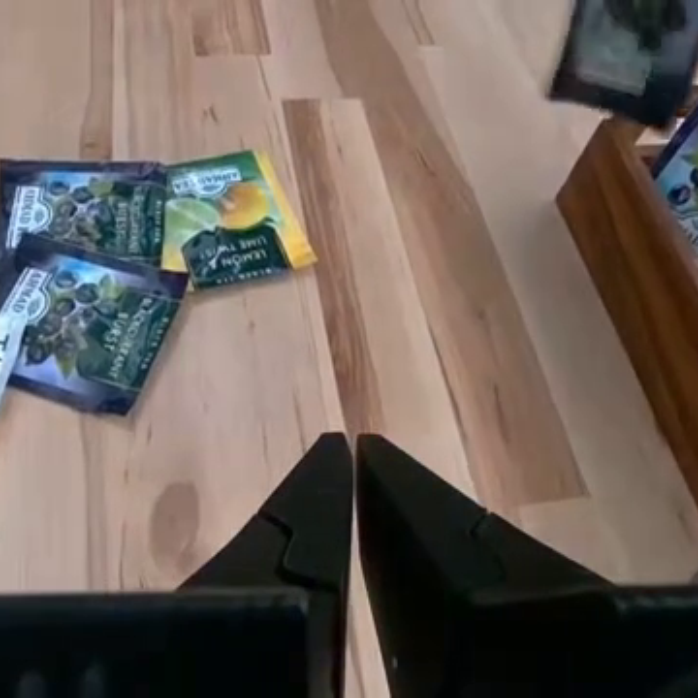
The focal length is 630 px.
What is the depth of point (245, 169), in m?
0.30
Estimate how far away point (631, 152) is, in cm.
26.6
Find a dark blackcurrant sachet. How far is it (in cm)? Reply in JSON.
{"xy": [634, 45], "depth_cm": 23.7}
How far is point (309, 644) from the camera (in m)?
0.04
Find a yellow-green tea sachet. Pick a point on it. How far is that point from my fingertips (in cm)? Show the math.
Where the fingertips would meet: pixel (361, 458), depth ~ 10.9 cm
Yellow-green tea sachet: pixel (235, 239), depth ~ 27.9 cm
Forward = object depth - fingertip depth = 27.9 - 10.9 = 17.0 cm
Right of the fingertips ~ -3.9 cm
Down from the fingertips ~ -6.8 cm
Distance = sqrt(forward**2 + right**2 + down**2) = sqrt(17.0**2 + (-3.9)**2 + (-6.8)**2) = 18.7 cm
